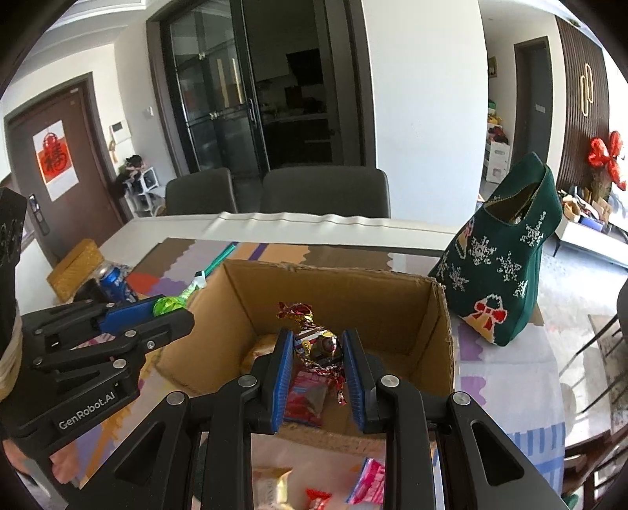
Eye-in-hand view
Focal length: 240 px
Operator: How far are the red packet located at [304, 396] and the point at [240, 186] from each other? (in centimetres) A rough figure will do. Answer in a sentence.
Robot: The red packet located at [304, 396] and the point at [240, 186] are 176 cm apart.
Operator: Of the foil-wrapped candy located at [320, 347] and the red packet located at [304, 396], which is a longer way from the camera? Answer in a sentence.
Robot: Comparing the red packet located at [304, 396] and the foil-wrapped candy located at [320, 347], the more distant object is the red packet.
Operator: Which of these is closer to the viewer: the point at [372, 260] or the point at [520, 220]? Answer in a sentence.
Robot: Between the point at [372, 260] and the point at [520, 220], the one that comes first in depth is the point at [520, 220].
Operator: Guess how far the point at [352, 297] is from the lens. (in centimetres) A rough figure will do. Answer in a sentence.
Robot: The camera sees the point at [352, 297] at a depth of 24 cm.
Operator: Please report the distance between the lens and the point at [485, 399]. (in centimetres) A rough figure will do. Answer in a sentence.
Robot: In this image, the depth of the point at [485, 399] is roughly 23 cm.
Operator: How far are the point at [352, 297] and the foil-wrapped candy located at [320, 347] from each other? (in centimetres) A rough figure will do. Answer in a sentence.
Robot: The point at [352, 297] and the foil-wrapped candy located at [320, 347] sit about 13 cm from each other.
